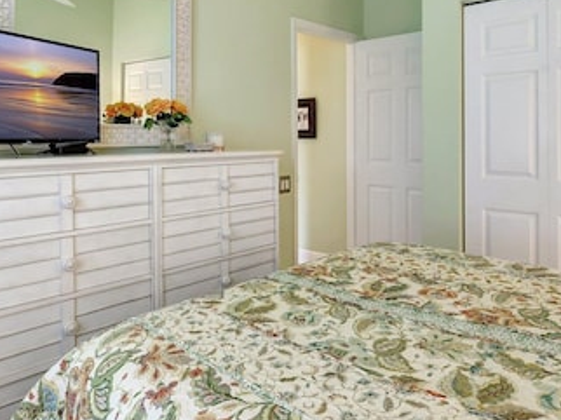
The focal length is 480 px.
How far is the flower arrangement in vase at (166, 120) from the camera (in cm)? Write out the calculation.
Edges: (166, 98), (166, 148)
Real span ≈ 26.8 cm
Apparent span = 148 − 98 = 50 px
Depth = focal length × real span ÷ apparent span = 480 × 26.8 ÷ 50 = 257.3 cm
